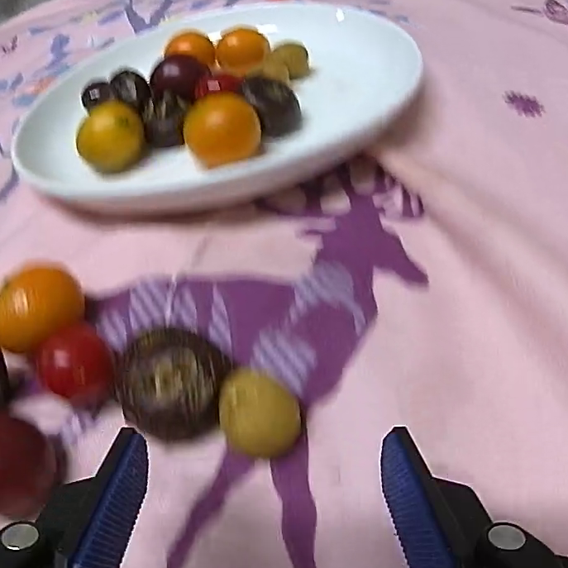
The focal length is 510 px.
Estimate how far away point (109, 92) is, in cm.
28.9
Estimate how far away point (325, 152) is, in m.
0.210
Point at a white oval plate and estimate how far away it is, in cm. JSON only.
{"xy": [346, 45], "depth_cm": 31.6}
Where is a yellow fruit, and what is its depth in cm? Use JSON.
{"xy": [260, 412], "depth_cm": 15.0}
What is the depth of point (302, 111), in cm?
28.5
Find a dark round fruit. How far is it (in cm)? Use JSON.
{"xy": [173, 383], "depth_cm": 16.3}
